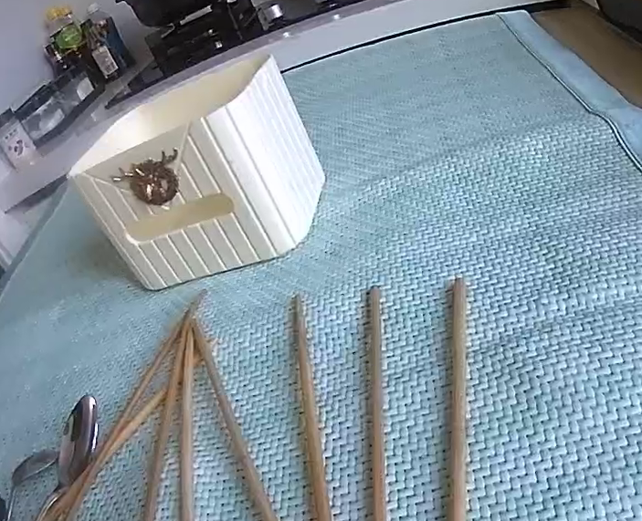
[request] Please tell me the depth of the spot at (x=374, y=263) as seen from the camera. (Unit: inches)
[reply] 14.5 inches
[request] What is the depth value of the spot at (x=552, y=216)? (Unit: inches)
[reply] 13.8 inches
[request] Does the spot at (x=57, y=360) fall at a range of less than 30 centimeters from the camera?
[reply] Nope
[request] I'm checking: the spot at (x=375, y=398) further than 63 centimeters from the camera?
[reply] Nope
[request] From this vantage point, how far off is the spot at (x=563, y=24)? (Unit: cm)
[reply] 65.3 centimeters
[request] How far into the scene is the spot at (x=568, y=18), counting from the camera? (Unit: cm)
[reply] 67.1 centimeters
